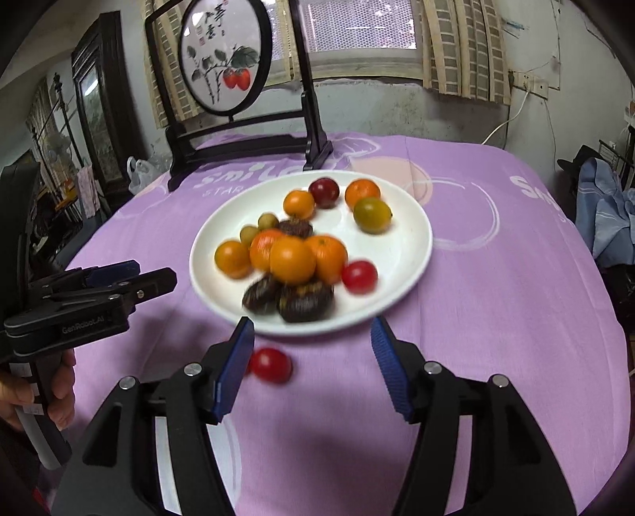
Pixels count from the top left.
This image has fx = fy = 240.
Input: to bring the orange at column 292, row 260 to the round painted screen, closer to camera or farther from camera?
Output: farther
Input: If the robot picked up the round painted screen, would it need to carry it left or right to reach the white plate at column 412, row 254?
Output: right
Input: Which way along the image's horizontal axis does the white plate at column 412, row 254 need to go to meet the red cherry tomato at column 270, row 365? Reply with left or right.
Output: left
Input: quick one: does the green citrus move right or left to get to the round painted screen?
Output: left
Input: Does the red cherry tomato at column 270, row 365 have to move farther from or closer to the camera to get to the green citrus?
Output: farther
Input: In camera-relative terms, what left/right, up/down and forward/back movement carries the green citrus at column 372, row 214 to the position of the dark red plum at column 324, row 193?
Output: left by 4.8 centimetres, up by 3.6 centimetres and forward by 4.9 centimetres
